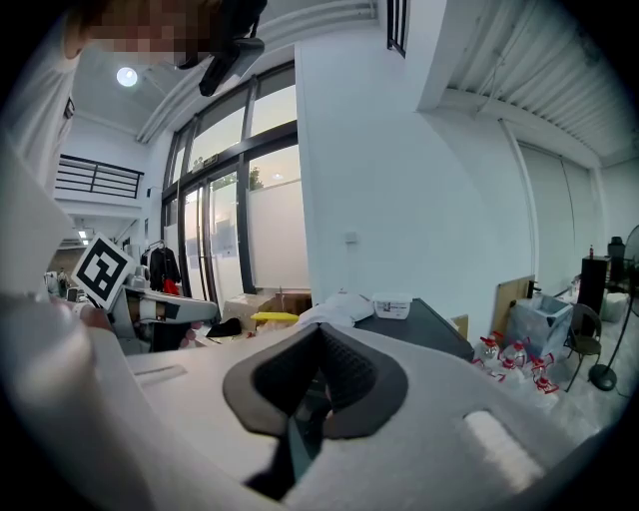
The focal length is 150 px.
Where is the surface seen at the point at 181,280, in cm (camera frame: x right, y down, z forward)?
(-248.2, 50.8, 216.3)

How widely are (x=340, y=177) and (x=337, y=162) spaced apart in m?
0.14

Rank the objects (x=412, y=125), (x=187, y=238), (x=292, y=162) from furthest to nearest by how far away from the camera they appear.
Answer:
(x=187, y=238)
(x=292, y=162)
(x=412, y=125)

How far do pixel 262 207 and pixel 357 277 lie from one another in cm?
134.9

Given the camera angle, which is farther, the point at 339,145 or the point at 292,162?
the point at 292,162

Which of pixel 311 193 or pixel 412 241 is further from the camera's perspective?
pixel 311 193

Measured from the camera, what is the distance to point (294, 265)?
1630 mm

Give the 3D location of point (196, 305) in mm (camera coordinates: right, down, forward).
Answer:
(-159, 69, 160)

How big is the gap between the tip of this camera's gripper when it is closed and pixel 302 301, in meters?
1.67

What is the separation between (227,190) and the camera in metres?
1.82

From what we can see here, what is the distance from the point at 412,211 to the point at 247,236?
5.725 ft

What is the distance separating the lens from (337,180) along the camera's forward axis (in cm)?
113.9

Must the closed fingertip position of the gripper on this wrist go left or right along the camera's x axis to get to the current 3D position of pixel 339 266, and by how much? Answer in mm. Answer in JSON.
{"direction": "right", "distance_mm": 177}

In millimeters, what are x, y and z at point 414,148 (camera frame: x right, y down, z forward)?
(782, -850, 956)

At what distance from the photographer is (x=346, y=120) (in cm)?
107.8

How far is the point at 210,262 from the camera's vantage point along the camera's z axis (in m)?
1.94

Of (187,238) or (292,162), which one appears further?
(187,238)

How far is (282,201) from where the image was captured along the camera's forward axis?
1.62m

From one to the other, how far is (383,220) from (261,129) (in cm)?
200.8

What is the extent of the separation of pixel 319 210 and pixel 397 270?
0.77 m

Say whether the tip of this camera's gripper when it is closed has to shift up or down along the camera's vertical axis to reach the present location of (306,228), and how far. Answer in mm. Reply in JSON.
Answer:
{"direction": "up", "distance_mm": 257}

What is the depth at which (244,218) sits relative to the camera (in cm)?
173.4

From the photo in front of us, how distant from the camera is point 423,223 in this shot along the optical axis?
98.2 cm

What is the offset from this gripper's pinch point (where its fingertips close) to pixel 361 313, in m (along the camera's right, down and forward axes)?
(0.186, 0.196, 0.474)

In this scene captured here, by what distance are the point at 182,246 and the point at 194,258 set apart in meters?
0.43

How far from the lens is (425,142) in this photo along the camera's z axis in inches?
36.42

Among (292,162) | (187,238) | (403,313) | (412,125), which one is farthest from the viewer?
(187,238)
